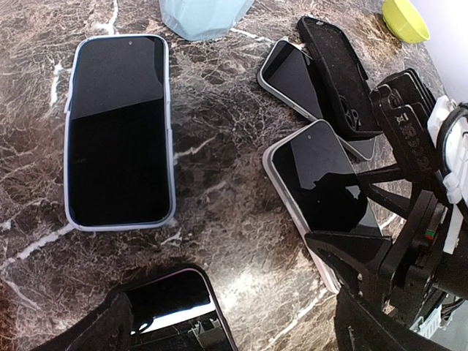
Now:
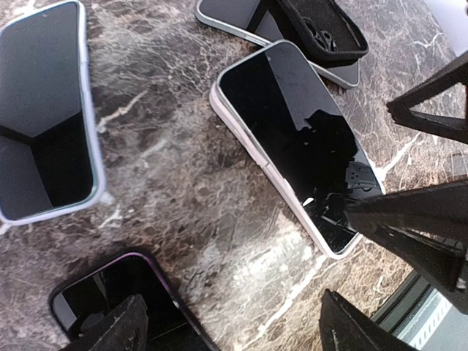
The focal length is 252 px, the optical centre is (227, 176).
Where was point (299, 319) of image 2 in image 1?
[300, 337]
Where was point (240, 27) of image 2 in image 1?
[291, 98]
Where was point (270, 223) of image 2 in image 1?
[291, 258]
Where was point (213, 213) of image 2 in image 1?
[252, 245]
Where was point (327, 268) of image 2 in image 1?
[326, 299]
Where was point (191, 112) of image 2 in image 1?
[247, 163]
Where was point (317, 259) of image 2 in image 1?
[321, 290]
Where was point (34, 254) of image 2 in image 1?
[93, 257]
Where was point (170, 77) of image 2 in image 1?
[233, 129]
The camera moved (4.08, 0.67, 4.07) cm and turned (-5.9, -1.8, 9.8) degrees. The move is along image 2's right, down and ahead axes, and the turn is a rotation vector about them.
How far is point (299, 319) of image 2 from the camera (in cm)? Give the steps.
In image 1: (300, 337)
Lens distortion: too large to triangulate
Depth: about 15.8 cm
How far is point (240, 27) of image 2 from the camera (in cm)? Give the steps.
In image 1: (291, 98)
Lens distortion: too large to triangulate
Depth: about 16.4 cm
